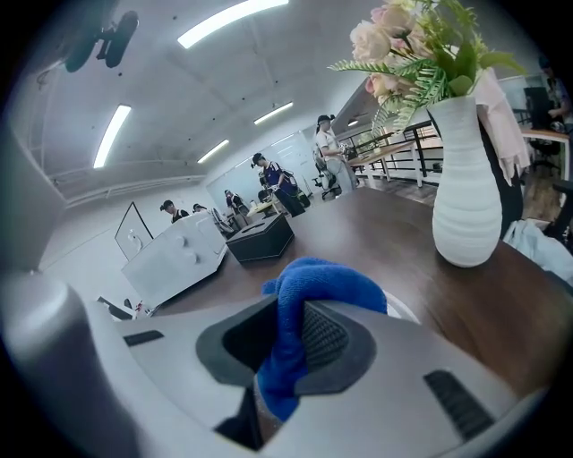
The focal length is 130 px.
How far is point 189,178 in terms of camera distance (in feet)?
13.223

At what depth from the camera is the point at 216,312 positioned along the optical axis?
6.4 cm

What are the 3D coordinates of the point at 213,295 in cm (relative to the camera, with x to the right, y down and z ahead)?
(-23.5, 20.9, 35.9)

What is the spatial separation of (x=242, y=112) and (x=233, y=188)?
2.620m

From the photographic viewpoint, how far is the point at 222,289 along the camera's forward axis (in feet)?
1.222

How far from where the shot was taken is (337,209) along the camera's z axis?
0.494 metres

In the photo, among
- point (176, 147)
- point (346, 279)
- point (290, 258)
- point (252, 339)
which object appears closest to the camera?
point (252, 339)

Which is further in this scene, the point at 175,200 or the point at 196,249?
the point at 175,200

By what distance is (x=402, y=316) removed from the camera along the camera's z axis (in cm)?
10.9

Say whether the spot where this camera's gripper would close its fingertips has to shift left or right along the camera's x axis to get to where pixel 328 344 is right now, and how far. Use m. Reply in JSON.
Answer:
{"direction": "right", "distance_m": 0.031}

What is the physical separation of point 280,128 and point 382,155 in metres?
3.833

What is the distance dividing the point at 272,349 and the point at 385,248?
9.64 inches

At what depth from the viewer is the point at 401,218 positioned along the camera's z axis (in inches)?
10.40

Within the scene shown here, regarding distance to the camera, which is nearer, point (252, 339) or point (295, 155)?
point (252, 339)

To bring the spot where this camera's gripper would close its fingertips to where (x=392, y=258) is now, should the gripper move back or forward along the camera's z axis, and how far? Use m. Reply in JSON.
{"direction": "forward", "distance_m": 0.089}

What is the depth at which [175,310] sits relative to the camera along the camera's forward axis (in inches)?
14.30

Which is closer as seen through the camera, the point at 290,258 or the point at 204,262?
the point at 290,258

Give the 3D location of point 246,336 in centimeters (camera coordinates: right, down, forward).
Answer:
(-2.5, 6.4, 6.5)

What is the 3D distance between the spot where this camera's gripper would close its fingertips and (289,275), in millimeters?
20

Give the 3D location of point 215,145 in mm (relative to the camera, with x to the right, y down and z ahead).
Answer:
(-2654, -2971, 4022)

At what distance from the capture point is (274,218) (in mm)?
418

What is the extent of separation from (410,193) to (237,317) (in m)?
2.588

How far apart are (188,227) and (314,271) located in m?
0.521

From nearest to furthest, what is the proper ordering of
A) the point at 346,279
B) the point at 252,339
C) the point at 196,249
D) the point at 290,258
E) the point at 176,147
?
the point at 252,339 → the point at 346,279 → the point at 290,258 → the point at 196,249 → the point at 176,147

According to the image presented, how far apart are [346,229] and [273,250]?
21.0 centimetres

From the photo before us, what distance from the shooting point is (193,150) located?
378.4cm

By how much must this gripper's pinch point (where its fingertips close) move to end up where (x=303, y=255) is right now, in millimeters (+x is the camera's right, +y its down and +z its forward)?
(44, 17, 233)
